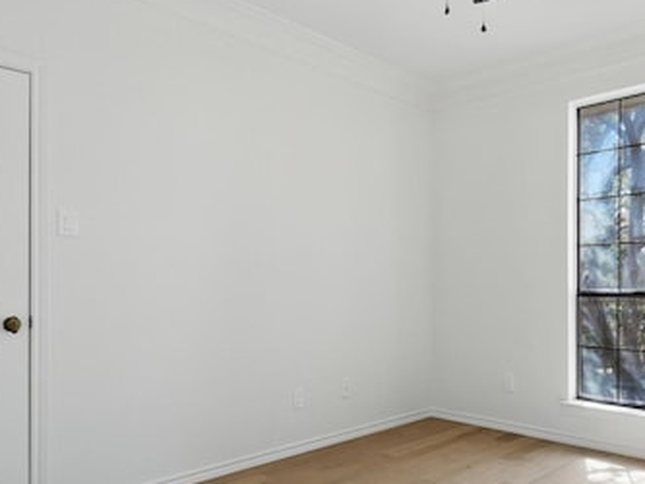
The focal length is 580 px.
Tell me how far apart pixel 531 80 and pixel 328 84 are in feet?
4.97

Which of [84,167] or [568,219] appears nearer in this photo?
[84,167]

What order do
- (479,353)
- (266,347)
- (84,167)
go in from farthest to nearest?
(479,353) > (266,347) > (84,167)

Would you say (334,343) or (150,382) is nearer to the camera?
(150,382)

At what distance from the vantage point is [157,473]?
3.28 metres

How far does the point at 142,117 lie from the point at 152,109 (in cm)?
7

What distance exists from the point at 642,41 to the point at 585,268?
1.55 metres

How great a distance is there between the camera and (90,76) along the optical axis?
10.6ft

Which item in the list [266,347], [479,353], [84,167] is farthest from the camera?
[479,353]

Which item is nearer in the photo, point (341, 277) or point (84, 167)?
point (84, 167)

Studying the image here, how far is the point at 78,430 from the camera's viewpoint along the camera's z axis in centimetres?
305

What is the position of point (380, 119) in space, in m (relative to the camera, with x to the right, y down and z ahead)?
(0.48, -0.96, 4.61)

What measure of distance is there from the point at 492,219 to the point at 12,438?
11.1ft

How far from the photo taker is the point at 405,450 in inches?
151

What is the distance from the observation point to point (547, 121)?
4136 mm

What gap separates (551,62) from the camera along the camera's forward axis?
4097 mm

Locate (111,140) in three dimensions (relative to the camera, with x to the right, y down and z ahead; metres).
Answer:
(-1.05, -0.51, 3.27)

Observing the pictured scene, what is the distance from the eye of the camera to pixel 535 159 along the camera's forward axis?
419 cm

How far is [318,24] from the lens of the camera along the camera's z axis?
13.0ft

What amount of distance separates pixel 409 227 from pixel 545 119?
1.36 metres

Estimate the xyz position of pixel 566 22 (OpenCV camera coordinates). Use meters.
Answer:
(1.58, -1.41, 3.61)

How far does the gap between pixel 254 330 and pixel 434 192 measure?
209 cm

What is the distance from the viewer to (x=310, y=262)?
4074 mm
